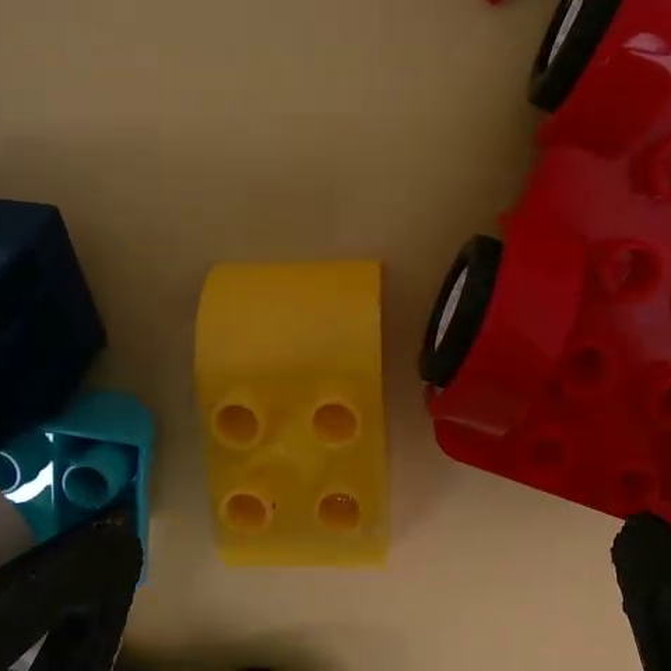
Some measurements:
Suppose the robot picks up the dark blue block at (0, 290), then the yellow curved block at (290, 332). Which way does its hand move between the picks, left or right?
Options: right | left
right
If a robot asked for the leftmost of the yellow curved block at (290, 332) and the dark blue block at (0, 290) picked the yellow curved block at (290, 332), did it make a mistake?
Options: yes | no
yes
